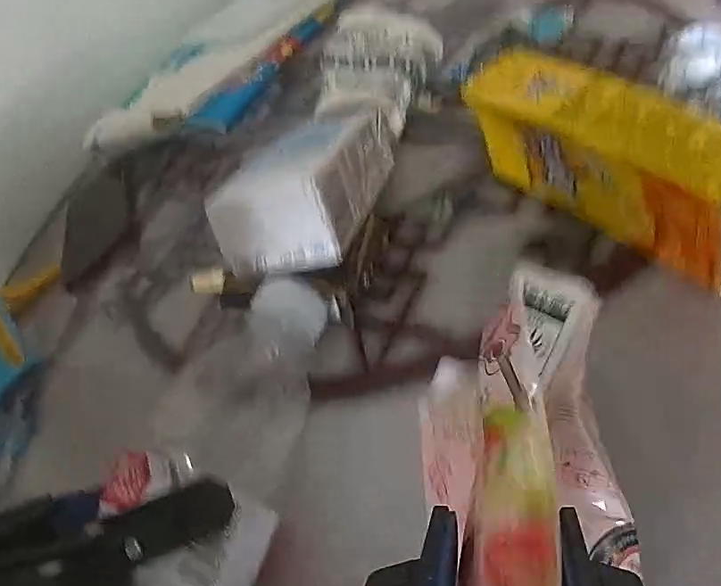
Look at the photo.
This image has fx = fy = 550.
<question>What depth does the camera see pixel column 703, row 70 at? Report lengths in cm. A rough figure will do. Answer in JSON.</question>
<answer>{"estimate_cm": 20}</answer>
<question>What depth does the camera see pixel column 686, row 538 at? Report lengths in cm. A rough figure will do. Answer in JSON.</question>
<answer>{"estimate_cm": 13}</answer>
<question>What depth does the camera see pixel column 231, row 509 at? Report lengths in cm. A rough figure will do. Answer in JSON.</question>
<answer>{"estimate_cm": 16}</answer>
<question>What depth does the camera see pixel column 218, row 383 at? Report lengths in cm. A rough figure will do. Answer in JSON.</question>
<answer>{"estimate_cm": 27}</answer>
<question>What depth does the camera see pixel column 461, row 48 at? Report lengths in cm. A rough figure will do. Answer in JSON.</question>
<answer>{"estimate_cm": 37}</answer>
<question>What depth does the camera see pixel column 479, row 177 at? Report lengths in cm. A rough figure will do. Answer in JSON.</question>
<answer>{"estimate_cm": 27}</answer>
